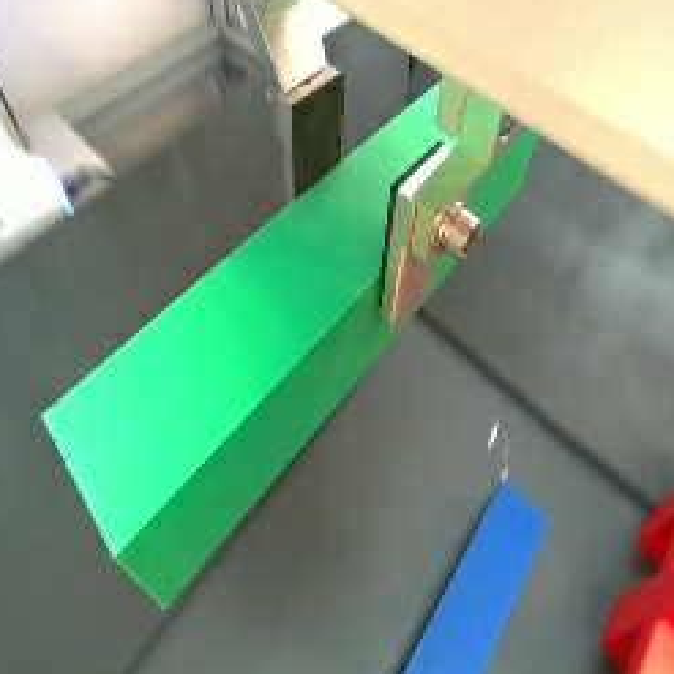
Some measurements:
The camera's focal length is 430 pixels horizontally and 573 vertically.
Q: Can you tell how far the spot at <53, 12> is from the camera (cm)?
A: ~64 cm
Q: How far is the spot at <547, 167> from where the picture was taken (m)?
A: ~0.37 m
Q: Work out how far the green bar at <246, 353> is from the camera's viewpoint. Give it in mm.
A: ~112 mm
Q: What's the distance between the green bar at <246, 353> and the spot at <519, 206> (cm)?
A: ~33 cm
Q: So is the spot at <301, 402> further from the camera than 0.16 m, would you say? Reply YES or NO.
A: NO
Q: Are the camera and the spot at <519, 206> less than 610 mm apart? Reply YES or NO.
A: YES
